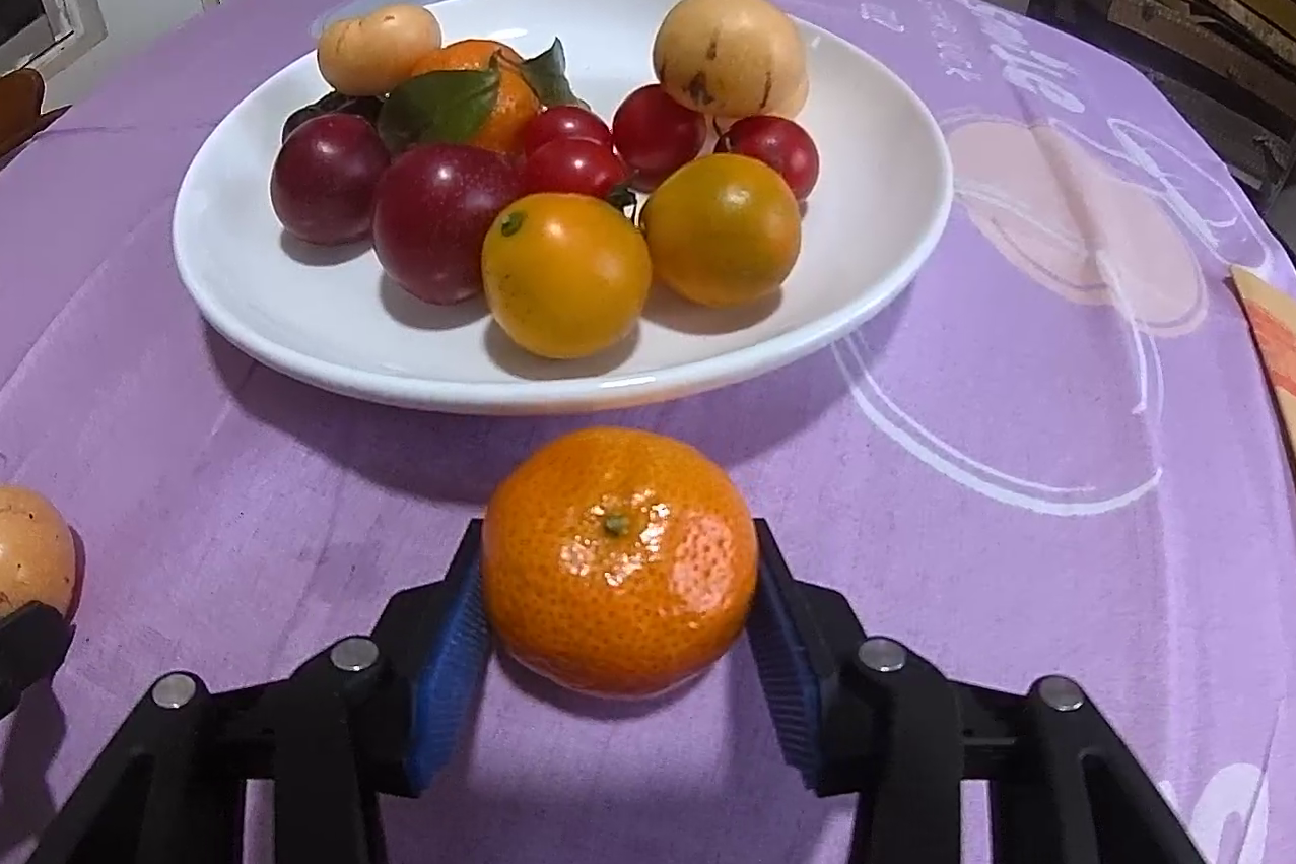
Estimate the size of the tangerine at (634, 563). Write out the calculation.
Real size ≈ 4.5 cm
Opposite edges: (482, 544), (756, 579)
Size in the image = sqrt((756 - 482)^2 + (579 - 544)^2) = 276 px
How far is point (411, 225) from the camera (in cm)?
14.0
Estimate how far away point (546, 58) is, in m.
0.185
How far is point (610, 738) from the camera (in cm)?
10.5
